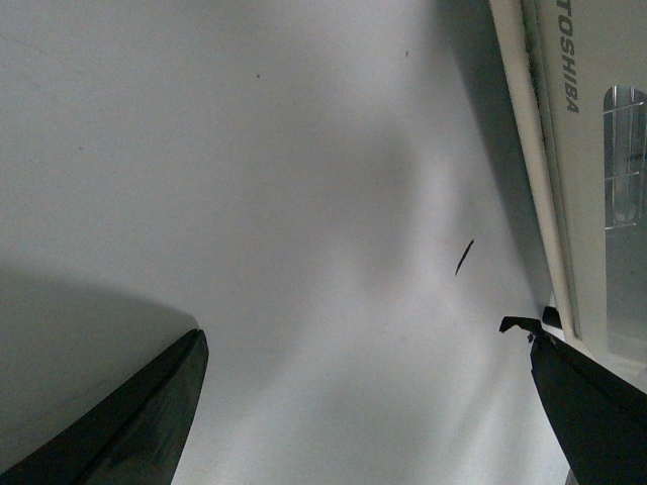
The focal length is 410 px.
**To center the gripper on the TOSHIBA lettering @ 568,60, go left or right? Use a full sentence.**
Horizontally, the TOSHIBA lettering @ 568,60 is offset from the gripper to the right.

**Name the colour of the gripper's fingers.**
They are black.

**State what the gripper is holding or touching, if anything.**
Nothing can be seen held between the gripper's fingers, and it isn't clear whether they're touching anything.

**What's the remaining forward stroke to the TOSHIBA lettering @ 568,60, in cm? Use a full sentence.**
The forward distance from the fingertips along the gripper's axis to the TOSHIBA lettering @ 568,60 is 6.0 cm.

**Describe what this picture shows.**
A wrist or gripper camera looks over a smooth, pale grey surface with a small dark mark on it, with dark gripper fingers at the lower corners and part of an off-white Toshiba appliance at the upper right.

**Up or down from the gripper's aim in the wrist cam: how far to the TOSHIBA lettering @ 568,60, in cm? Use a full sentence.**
The up/down move of the end effector in its own frame that lines it up with the TOSHIBA lettering @ 568,60 is 5.8 cm up.

